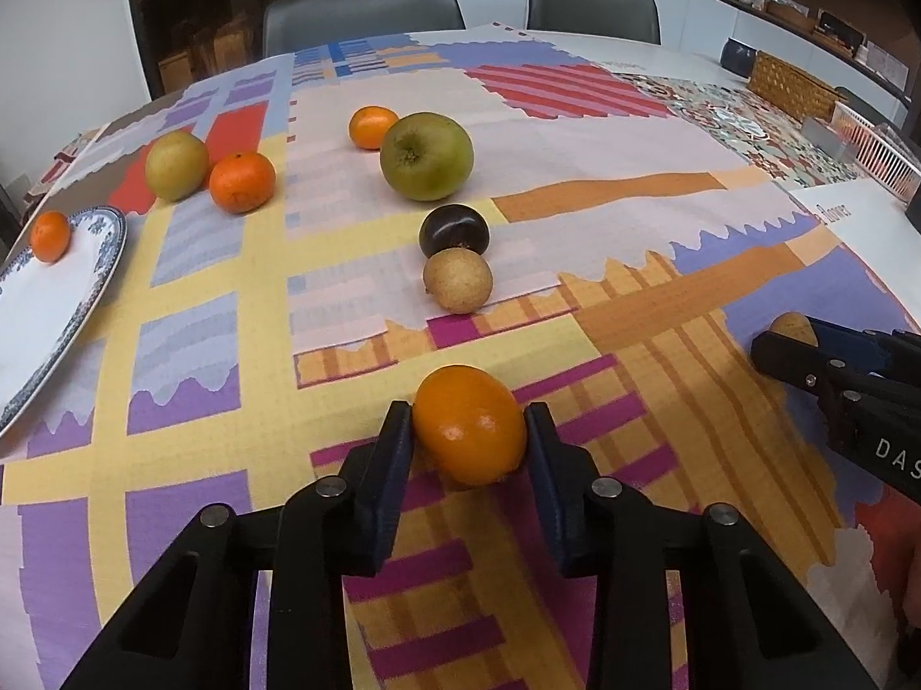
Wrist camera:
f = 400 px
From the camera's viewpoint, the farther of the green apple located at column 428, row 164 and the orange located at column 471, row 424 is the green apple.
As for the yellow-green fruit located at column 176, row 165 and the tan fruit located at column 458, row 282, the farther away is the yellow-green fruit.
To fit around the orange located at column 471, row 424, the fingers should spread 3.0 cm.
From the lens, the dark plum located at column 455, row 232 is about 16.3 cm away.
